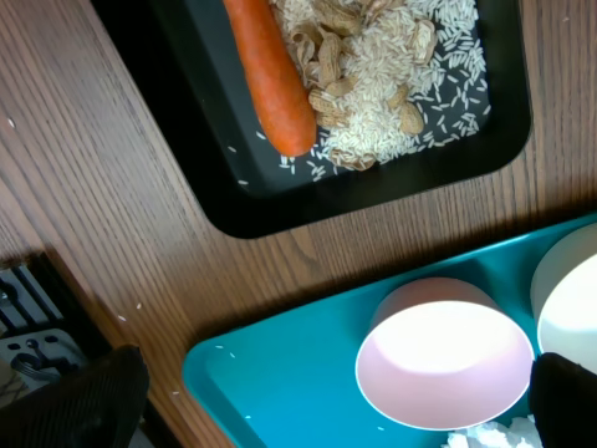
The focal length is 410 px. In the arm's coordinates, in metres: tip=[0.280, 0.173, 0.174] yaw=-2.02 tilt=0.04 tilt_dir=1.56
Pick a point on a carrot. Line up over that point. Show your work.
Carrot: pixel (279, 93)
Going straight down, the gripper lands at: (348, 151)
Error right in the image ≈ -0.037 m
Error up in the image ≈ 0.037 m
Image right, in the arm's axes = (cos(yaw), sin(yaw)) = (cos(-2.02), sin(-2.02)) = (-0.434, -0.901)
Image up, in the arm's axes = (-sin(yaw), cos(yaw)) = (0.901, -0.434)
Move = error right × image right + error up × image up = -0.037 × (-0.434, -0.901) + 0.037 × (0.901, -0.434) = (0.049, 0.017) m
Goal = tip + move = (0.280, 0.173) + (0.049, 0.017) = (0.329, 0.190) m
Length of the move = √(0.049² + 0.017²) = 0.052 m
Already lined up (within 0.02 m)? 0.052 ≥ 0.02, so no
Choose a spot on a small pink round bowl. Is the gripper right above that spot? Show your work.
Small pink round bowl: pixel (444, 360)
Going straight down, the gripper lands at: (348, 151)
Error right in the image ≈ 0.081 m
Error up in the image ≈ -0.170 m
Image right, in the arm's axes = (cos(yaw), sin(yaw)) = (cos(-2.02), sin(-2.02)) = (-0.434, -0.901)
Image up, in the arm's axes = (-sin(yaw), cos(yaw)) = (0.901, -0.434)
Move = error right × image right + error up × image up = 0.081 × (-0.434, -0.901) + (-0.170) × (0.901, -0.434) = (-0.188, 0.001) m
Goal = tip + move = (0.280, 0.173) + (-0.188, 0.001) = (0.092, 0.174) m
Length of the move = √((-0.188)² + 0.001²) = 0.188 m
Lined up (within 0.02 m)? 0.188 ≥ 0.02, so no
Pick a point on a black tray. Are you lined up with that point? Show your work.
Black tray: pixel (171, 32)
Going straight down, the gripper lands at: (348, 151)
Error right in the image ≈ -0.101 m
Error up in the image ≈ 0.066 m
Image right, in the arm's axes = (cos(yaw), sin(yaw)) = (cos(-2.02), sin(-2.02)) = (-0.434, -0.901)
Image up, in the arm's axes = (-sin(yaw), cos(yaw)) = (0.901, -0.434)
Move = error right × image right + error up × image up = -0.101 × (-0.434, -0.901) + 0.066 × (0.901, -0.434) = (0.103, 0.062) m
Goal = tip + move = (0.280, 0.173) + (0.103, 0.062) = (0.383, 0.235) m
Length of the move = √(0.103² + 0.062²) = 0.120 m
Lined up (within 0.02 m)? 0.120 ≥ 0.02, so no
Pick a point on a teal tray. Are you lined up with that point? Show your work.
Teal tray: pixel (270, 372)
Going straight down, the gripper lands at: (348, 151)
Error right in the image ≈ -0.064 m
Error up in the image ≈ -0.199 m
Image right, in the arm's axes = (cos(yaw), sin(yaw)) = (cos(-2.02), sin(-2.02)) = (-0.434, -0.901)
Image up, in the arm's axes = (-sin(yaw), cos(yaw)) = (0.901, -0.434)
Move = error right × image right + error up × image up = -0.064 × (-0.434, -0.901) + (-0.199) × (0.901, -0.434) = (-0.152, 0.144) m
Goal = tip + move = (0.280, 0.173) + (-0.152, 0.144) = (0.128, 0.317) m
Length of the move = √((-0.152)² + 0.144²) = 0.209 m
Lined up (within 0.02 m)? 0.209 ≥ 0.02, so no
